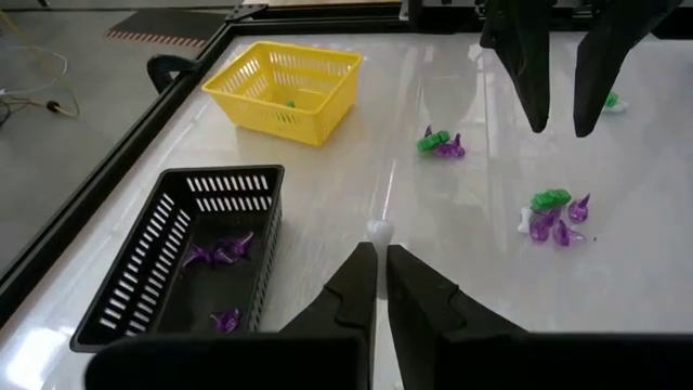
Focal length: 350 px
### Estimate the distance between the camera and point (51, 187).
1) 66.7 in
2) 116.9 in
3) 204.6 in
1) 66.7 in

### I'd like to know the distance between point (362, 191) and point (51, 187).
1) 78.8 in
2) 166.9 in
3) 37.2 in
4) 353.7 in
1) 78.8 in

### Is the distance from the camera to point (351, 127) smaller than the distance from the camera to point (233, 295)?
1) No
2) Yes
1) No

### From the camera, how far is point (362, 191)?
1) 13.3 in
2) 26.0 in
1) 13.3 in

